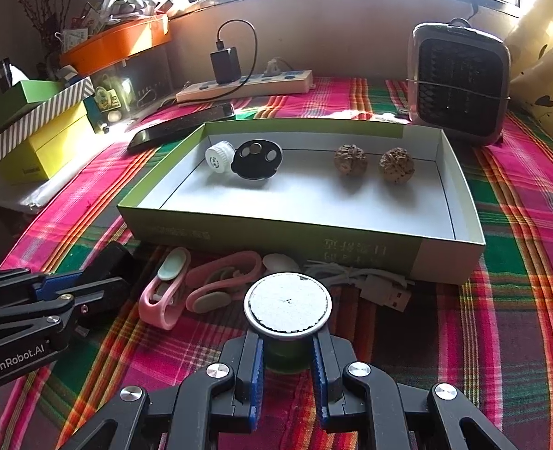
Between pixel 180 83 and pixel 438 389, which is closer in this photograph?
pixel 438 389

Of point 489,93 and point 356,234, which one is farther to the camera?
point 489,93

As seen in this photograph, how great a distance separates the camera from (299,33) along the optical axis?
0.499 meters

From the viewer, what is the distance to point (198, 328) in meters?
0.150

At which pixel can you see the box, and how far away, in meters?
(286, 229), 0.151 meters

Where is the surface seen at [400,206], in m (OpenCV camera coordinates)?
(0.093, -0.015, 0.199)

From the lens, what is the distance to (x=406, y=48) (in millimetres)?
439

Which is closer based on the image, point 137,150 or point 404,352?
point 404,352

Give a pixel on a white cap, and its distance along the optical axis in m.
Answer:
(219, 157), 0.249 m

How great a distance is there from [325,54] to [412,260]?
0.528 m

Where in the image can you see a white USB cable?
[369, 284]

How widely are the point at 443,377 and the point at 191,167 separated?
0.888 feet

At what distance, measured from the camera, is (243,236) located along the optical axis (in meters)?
0.165

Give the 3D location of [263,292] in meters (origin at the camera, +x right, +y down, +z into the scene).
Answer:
(-0.005, 0.027, 0.111)

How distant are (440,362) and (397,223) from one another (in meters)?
0.101

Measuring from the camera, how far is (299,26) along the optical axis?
487mm

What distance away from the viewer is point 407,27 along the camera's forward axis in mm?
409

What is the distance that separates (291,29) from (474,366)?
62.5cm

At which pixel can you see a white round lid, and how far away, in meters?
(287, 303), 0.107 meters

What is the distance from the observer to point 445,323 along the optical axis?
128mm

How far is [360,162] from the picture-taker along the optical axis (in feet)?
0.720
